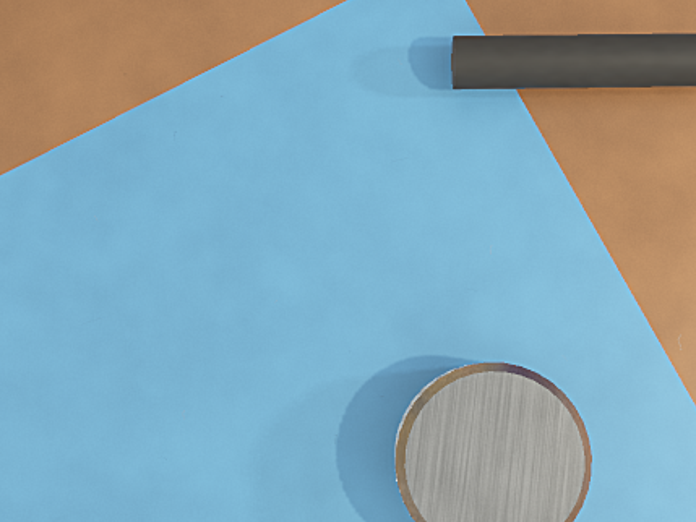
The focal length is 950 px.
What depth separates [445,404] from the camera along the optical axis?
1.323 feet

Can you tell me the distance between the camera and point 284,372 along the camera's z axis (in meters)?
0.44

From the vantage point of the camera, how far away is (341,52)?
0.46 m

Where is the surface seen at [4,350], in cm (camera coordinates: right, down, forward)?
(-15.8, 4.2, 44.7)

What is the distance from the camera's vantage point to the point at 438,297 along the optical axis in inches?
17.48

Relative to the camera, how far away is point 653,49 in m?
0.43

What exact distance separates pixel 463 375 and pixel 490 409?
0.73 inches

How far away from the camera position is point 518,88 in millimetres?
444

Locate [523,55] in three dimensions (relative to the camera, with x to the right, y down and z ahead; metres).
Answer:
(0.080, -0.094, 0.431)

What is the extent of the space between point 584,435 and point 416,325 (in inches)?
3.65

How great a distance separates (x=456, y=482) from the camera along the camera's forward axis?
1.309 ft

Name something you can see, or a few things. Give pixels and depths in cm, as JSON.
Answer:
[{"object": "can", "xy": [492, 461], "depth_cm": 39.9}]

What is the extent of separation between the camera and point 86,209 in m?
0.45
